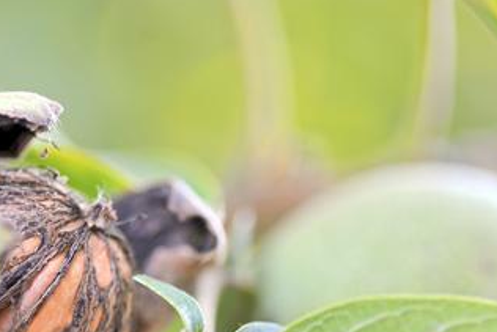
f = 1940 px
1. Could you estimate how far the small green leaf at pixel (x=178, y=306) is from the camera?
23.3 centimeters
2. The length of the small green leaf at pixel (x=178, y=306) is what?
1.1 centimeters
